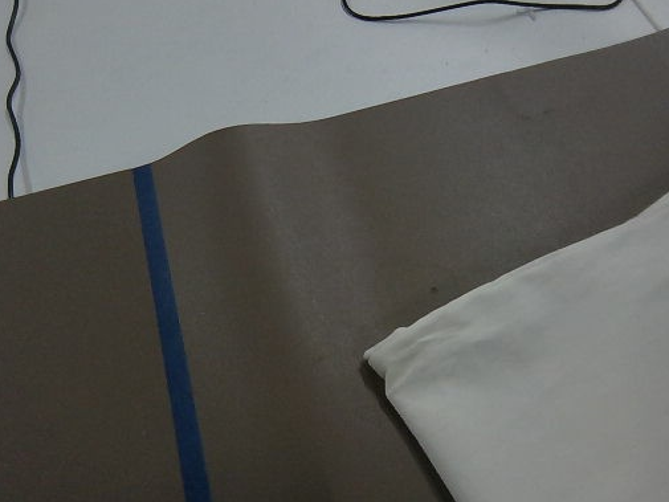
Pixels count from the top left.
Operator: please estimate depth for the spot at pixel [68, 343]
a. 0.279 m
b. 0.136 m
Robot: a
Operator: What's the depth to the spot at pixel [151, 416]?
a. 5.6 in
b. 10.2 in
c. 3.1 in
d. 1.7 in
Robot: b
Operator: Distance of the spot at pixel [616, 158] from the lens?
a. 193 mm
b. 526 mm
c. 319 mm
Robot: c
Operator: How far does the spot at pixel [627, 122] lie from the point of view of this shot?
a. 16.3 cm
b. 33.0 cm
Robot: b
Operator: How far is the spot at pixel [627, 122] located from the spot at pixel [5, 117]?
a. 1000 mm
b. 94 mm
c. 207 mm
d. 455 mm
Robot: d
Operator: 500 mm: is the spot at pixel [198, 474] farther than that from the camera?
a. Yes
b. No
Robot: b
